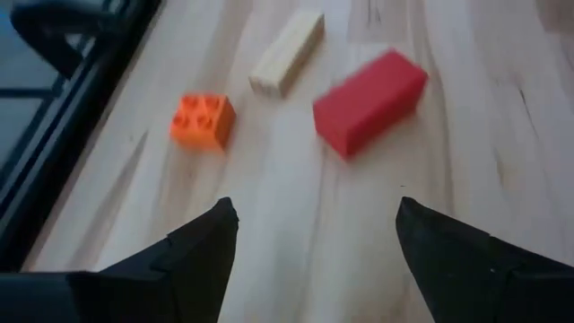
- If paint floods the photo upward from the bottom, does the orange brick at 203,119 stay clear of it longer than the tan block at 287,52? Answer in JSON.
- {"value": "no"}
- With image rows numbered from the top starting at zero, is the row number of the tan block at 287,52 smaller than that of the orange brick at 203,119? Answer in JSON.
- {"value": "yes"}
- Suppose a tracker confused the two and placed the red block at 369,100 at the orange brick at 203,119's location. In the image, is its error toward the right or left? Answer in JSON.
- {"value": "left"}
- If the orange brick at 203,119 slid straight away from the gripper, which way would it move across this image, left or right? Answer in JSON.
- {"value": "left"}
